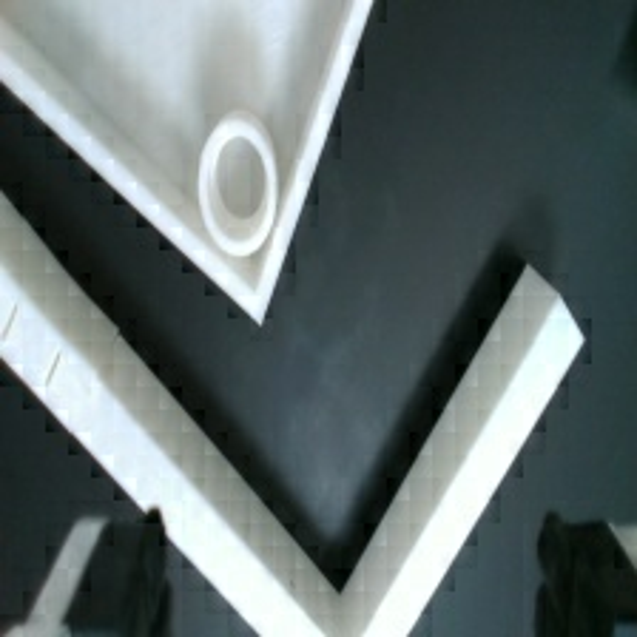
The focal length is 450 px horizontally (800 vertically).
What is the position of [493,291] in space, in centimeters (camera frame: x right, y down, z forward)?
(9.1, -0.7, 24.1)

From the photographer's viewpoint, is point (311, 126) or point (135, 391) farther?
point (135, 391)

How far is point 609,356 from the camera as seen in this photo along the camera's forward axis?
25.7 centimetres

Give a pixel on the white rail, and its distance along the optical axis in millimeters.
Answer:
(456, 427), 232 millimeters

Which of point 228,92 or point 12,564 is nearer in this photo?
point 228,92

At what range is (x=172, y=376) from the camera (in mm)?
231

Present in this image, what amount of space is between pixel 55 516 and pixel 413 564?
18.9cm

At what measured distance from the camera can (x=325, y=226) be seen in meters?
0.224

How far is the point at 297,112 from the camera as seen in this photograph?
8.21 inches

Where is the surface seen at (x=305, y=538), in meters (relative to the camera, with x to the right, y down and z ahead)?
(-0.010, 0.073, 0.258)

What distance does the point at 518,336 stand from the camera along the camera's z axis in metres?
0.224

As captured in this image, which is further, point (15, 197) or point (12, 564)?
point (12, 564)

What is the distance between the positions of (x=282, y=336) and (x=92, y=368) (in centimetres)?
8.8

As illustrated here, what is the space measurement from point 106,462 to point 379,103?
0.158m

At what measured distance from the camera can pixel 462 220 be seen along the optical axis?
231 millimetres

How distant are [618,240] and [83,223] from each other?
0.274m

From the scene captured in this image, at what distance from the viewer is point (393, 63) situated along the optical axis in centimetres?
21.2

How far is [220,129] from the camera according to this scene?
18.2 cm
